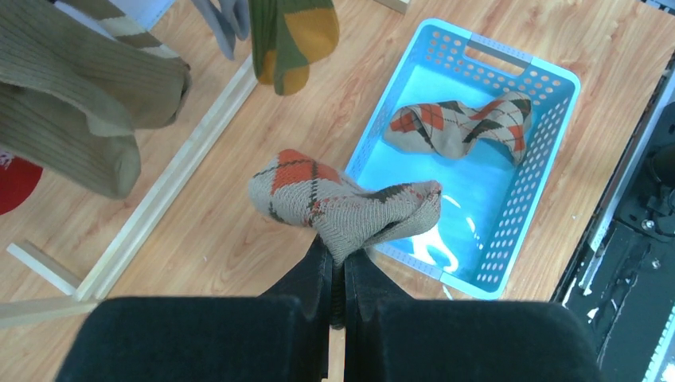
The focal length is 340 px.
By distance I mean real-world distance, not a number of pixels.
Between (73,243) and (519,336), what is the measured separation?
0.589 metres

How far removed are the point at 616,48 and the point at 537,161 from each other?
26.9 centimetres

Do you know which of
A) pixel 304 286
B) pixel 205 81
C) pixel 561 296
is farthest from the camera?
pixel 205 81

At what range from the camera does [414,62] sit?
493 mm

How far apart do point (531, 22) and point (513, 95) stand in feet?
0.606

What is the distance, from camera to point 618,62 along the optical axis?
508 mm

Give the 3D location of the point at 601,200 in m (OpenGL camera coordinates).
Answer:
(0.352, -0.009, -0.464)

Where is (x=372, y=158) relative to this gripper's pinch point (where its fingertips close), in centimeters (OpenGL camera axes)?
(4.2, 6.9, -33.2)

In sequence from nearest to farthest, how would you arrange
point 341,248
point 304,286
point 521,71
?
point 304,286
point 341,248
point 521,71

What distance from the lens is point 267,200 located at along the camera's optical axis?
0.129 metres

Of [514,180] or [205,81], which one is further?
[205,81]

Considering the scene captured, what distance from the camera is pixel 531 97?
0.467 metres

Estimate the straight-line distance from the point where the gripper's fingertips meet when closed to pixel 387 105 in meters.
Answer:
0.331

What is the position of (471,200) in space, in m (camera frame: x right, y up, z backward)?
(0.173, -0.009, -0.463)

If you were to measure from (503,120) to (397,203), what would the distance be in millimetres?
366

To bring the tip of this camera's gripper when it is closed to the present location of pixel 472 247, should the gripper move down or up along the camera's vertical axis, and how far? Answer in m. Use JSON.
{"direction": "down", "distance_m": 0.051}

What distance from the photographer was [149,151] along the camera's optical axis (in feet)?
1.627

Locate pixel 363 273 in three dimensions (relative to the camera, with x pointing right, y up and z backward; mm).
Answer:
(5, -22, -96)

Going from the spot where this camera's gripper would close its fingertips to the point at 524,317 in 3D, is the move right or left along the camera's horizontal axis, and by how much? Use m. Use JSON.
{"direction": "right", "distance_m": 0.018}

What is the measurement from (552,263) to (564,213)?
71mm

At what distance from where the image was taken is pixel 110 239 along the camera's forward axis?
1.541 ft

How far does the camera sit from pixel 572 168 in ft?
1.557

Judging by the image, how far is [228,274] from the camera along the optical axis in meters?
0.456

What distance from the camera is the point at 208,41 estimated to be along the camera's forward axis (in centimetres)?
53.4

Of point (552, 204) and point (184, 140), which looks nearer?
point (552, 204)

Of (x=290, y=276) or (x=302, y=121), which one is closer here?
(x=290, y=276)

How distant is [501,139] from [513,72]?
0.130 m
